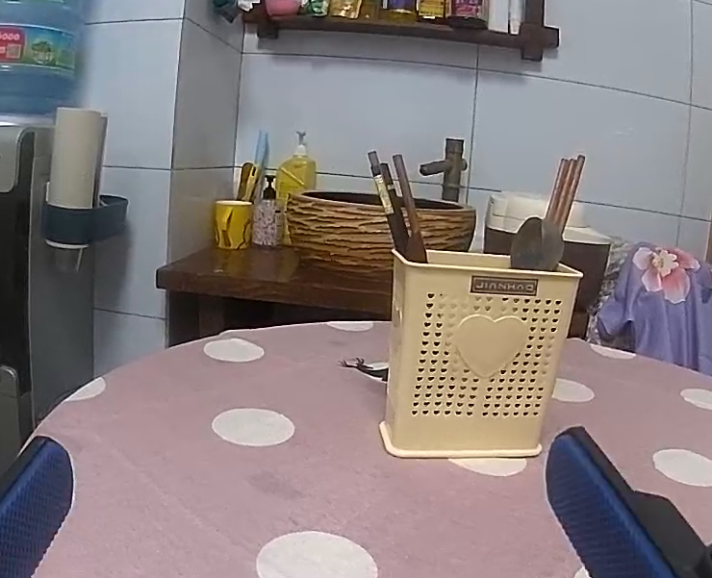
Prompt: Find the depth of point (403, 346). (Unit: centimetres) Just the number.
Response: 44

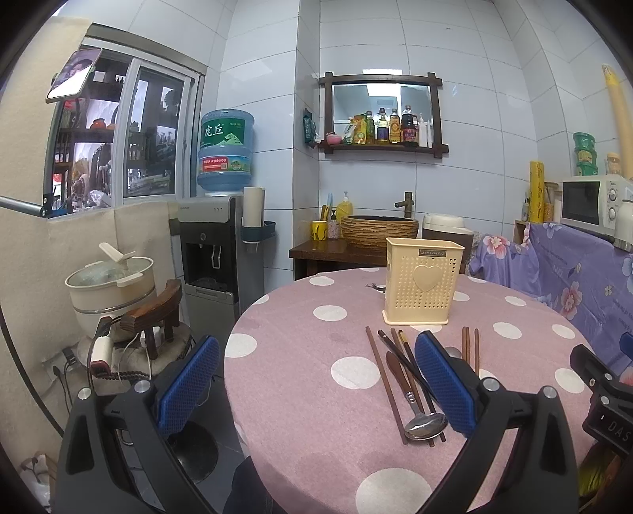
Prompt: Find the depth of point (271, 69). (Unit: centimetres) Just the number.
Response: 96

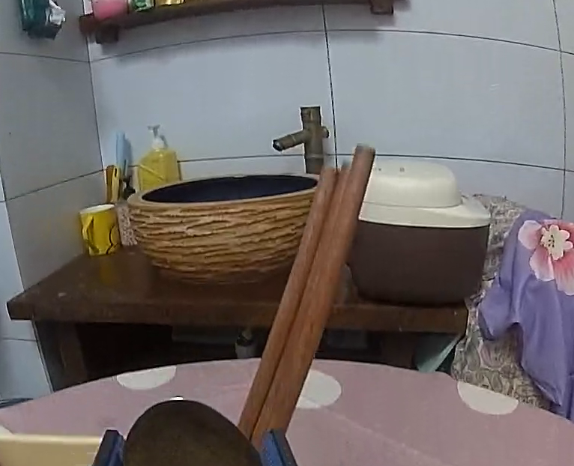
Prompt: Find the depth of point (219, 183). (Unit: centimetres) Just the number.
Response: 102

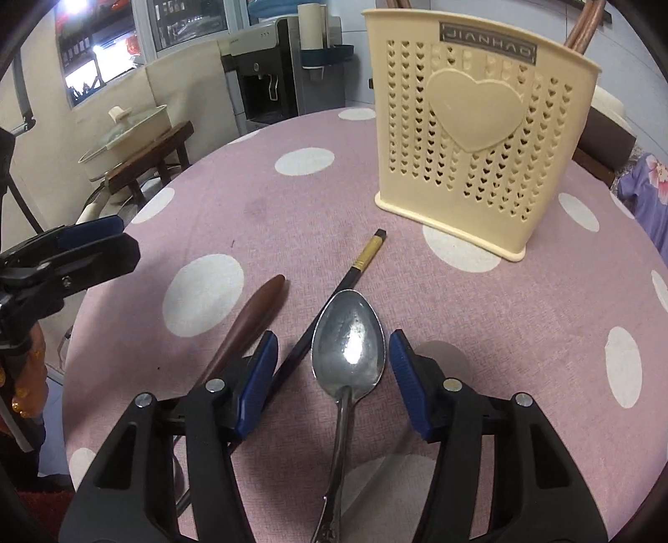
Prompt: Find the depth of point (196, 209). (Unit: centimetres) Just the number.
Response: 24

